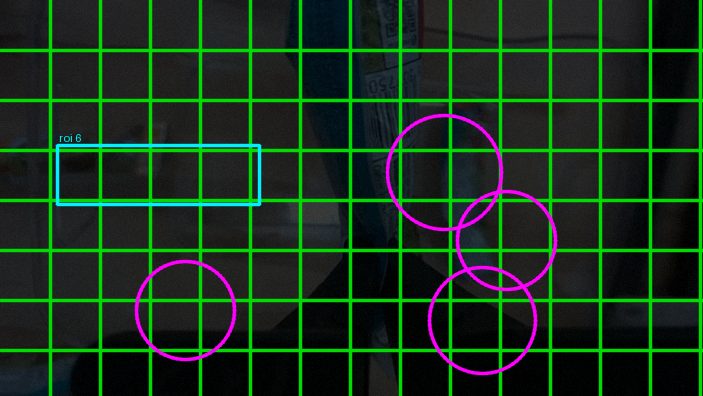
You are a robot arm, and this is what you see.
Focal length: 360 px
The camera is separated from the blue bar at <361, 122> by 8.3 cm.
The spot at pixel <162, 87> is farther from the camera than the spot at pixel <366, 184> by 15.7 cm.
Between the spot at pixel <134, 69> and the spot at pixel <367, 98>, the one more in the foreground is the spot at pixel <367, 98>.
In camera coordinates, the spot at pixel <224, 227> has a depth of 26.4 cm.
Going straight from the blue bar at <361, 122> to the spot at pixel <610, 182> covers 26.1 cm.
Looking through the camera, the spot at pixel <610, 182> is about 26.2 cm away.
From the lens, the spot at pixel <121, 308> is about 27.4 cm away.
